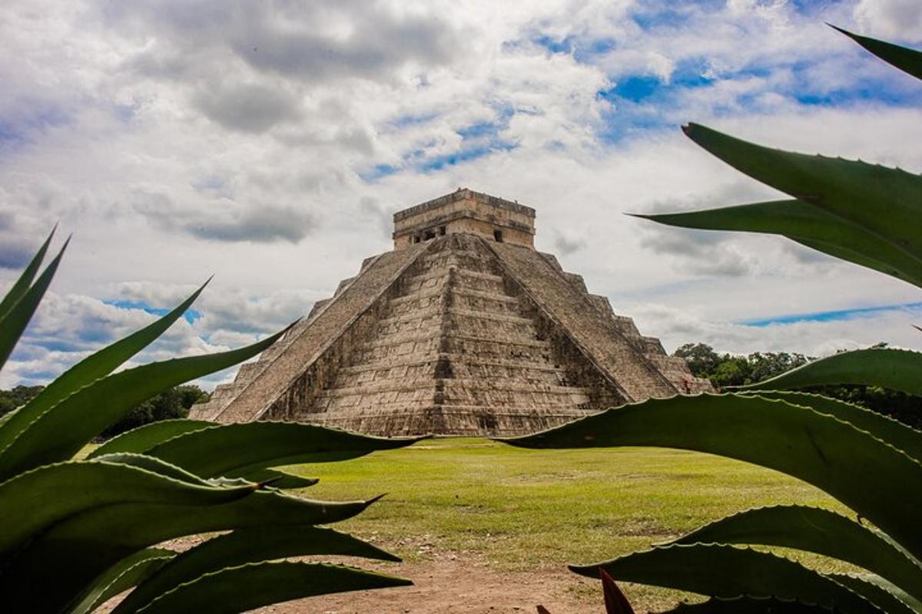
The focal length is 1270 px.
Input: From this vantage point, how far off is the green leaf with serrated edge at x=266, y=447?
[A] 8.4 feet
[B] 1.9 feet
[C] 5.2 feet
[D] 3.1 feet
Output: [A]
